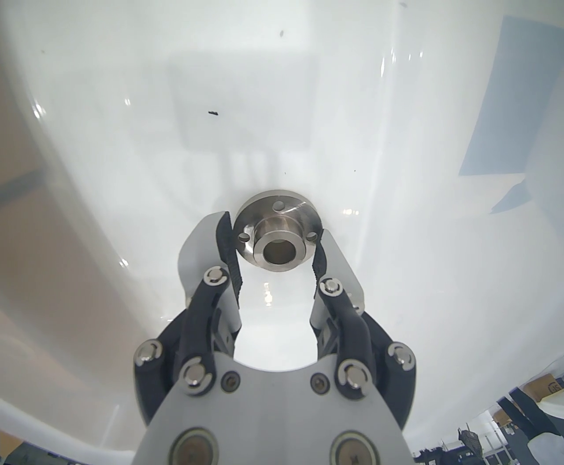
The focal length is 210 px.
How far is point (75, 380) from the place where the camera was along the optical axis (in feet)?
0.367

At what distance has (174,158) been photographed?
0.361 ft

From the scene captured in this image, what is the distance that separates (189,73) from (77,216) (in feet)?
0.348

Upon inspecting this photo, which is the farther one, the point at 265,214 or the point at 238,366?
the point at 265,214

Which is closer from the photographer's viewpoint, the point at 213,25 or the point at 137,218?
the point at 213,25

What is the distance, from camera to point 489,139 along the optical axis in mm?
112

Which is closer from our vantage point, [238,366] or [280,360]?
[238,366]

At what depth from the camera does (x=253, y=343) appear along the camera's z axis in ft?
0.688

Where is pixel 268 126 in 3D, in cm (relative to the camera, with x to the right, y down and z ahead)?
(-0.3, -5.5, 10.4)

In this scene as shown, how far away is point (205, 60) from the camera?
0.290 ft

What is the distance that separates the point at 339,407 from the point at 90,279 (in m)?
0.161

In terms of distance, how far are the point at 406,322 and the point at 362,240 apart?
12.8 cm

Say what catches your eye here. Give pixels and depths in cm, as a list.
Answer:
- metal flange (277, 229): 11.7 cm

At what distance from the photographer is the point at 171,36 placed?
0.272ft

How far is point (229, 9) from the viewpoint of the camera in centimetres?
7.9

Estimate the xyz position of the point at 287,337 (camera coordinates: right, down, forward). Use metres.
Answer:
(0.013, 0.102, 0.208)

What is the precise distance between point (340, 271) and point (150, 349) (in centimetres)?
8.2

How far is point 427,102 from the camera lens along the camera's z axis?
101 mm
